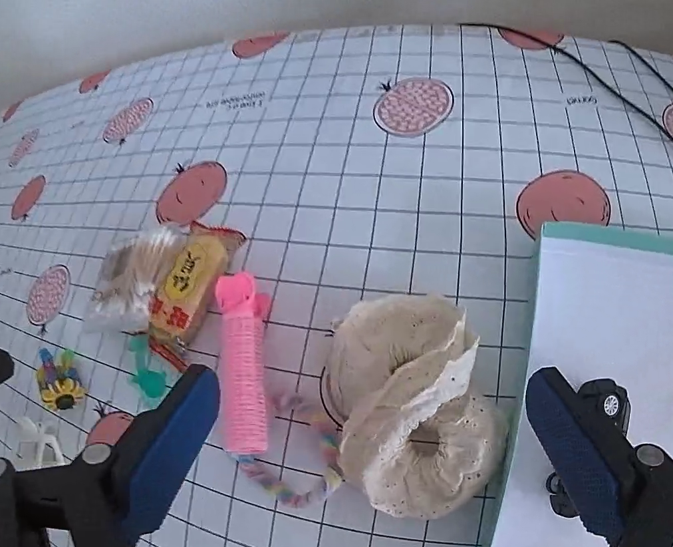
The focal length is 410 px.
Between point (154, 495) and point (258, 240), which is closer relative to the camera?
point (154, 495)

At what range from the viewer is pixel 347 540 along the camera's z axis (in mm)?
195

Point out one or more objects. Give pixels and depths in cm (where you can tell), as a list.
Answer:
- pastel braided cord [290, 490]
- pink coiled toy [242, 369]: 21.5 cm
- black toy car [605, 400]: 15.8 cm
- cream lace cloth [416, 403]

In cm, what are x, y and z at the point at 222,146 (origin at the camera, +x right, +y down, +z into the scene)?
(-10.2, -11.0, 33.9)

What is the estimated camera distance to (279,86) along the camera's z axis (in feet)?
1.168

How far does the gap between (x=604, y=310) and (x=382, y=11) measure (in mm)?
407

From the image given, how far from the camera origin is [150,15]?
0.457 meters

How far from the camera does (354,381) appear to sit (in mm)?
216

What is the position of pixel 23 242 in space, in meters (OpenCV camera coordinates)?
(-0.364, -0.030, 0.371)

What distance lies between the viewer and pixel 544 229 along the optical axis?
8.27 inches

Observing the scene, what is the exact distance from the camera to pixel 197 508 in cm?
22.0

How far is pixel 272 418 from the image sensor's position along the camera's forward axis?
23.4 cm

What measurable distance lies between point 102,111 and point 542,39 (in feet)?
1.685

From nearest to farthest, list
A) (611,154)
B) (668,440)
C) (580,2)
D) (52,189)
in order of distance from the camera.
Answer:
(668,440), (611,154), (580,2), (52,189)

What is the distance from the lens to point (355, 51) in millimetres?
351

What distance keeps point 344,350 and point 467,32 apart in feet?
1.045

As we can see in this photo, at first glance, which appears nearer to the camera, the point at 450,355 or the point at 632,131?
the point at 450,355

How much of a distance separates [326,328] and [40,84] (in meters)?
0.822
